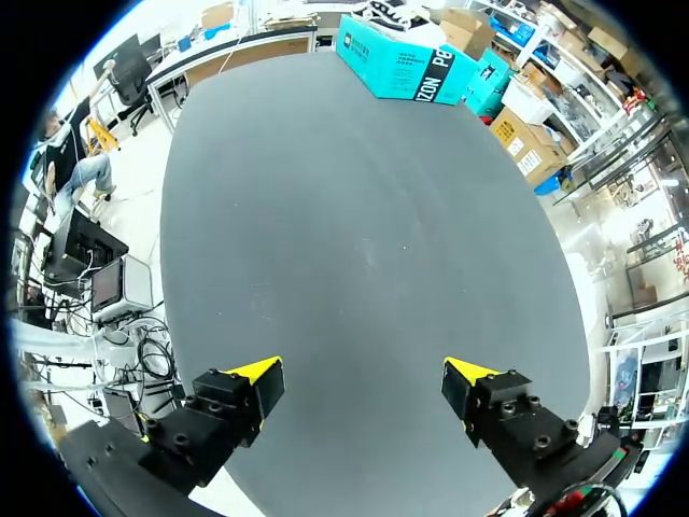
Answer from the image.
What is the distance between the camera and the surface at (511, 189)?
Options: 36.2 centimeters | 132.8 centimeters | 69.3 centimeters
36.2 centimeters
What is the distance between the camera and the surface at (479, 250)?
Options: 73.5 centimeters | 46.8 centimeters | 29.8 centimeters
29.8 centimeters
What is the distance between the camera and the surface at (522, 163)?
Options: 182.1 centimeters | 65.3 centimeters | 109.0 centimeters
109.0 centimeters
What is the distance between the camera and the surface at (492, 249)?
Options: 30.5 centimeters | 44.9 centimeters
30.5 centimeters
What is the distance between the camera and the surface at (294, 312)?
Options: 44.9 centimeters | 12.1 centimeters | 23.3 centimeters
23.3 centimeters
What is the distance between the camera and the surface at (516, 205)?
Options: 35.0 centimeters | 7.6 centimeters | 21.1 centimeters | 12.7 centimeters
35.0 centimeters
